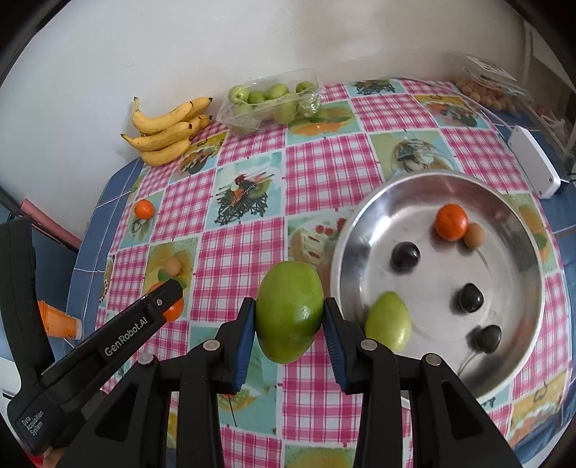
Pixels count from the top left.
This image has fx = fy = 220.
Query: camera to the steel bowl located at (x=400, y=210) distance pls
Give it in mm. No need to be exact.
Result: 211
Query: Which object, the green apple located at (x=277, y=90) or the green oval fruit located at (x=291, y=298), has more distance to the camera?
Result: green apple
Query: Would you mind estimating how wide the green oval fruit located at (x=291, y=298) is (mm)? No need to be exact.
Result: 34
